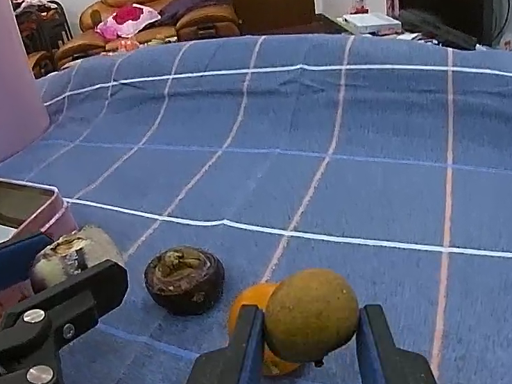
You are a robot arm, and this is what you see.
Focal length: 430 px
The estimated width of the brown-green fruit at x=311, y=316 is 2.5 cm.
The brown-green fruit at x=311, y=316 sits 10.8 cm from the camera.
